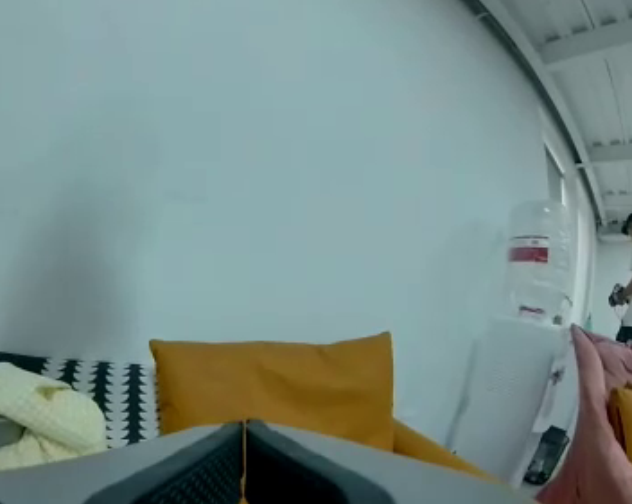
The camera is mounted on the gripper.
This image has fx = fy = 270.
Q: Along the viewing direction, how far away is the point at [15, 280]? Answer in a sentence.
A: The point at [15, 280] sits about 30.3 centimetres away.
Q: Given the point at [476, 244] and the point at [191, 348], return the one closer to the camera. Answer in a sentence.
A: The closer one is the point at [191, 348].
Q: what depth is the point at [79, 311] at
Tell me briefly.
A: Close to 36.9 centimetres.
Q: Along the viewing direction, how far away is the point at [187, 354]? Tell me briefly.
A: 36.5 centimetres or so.
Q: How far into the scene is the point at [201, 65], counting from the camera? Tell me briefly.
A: Roughly 51.4 centimetres.
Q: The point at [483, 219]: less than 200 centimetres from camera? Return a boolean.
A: True
